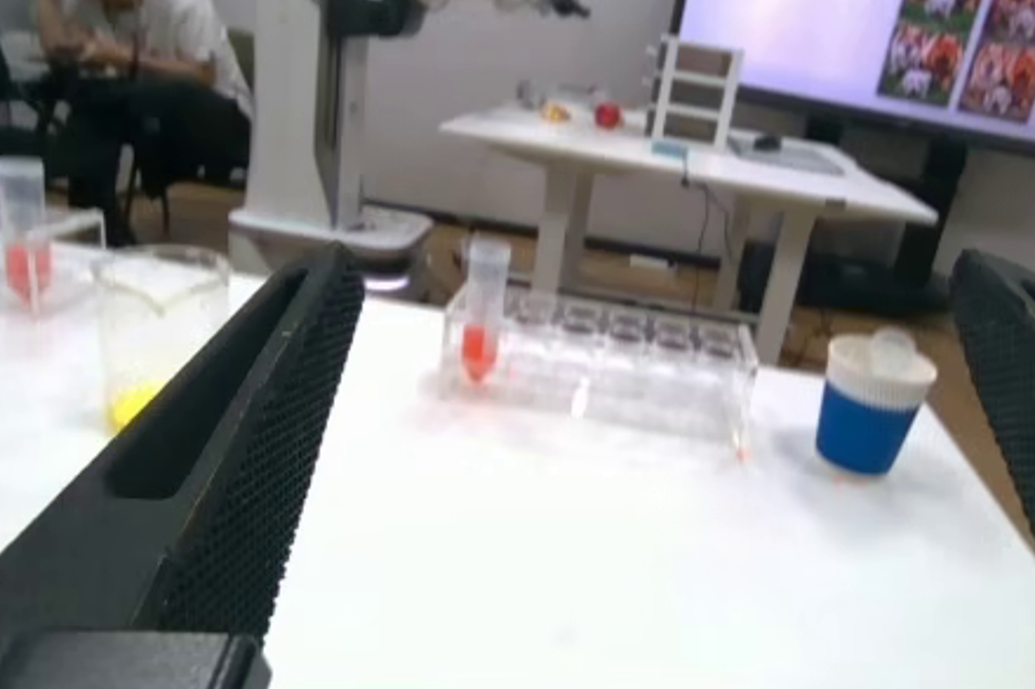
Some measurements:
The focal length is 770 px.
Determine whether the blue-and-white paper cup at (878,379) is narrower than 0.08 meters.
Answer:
yep
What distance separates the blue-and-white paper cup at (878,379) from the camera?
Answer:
21.5 inches
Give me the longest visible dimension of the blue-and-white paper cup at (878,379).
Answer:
4.6 inches
